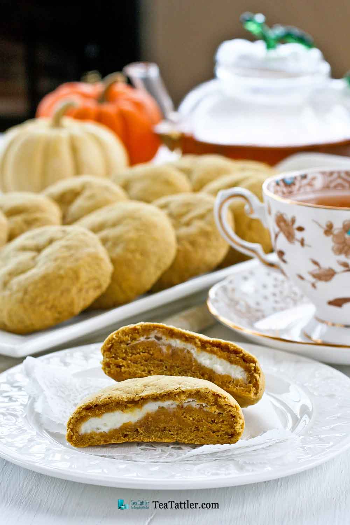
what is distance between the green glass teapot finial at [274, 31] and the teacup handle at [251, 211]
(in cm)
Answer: 32.1 centimeters
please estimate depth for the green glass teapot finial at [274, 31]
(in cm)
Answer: 79.9 centimeters
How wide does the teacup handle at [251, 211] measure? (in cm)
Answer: 2.6 centimeters
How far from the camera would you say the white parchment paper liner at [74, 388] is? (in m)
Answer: 0.426 meters
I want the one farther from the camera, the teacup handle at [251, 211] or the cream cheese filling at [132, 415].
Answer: the teacup handle
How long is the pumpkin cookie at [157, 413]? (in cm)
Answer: 6.5 centimeters
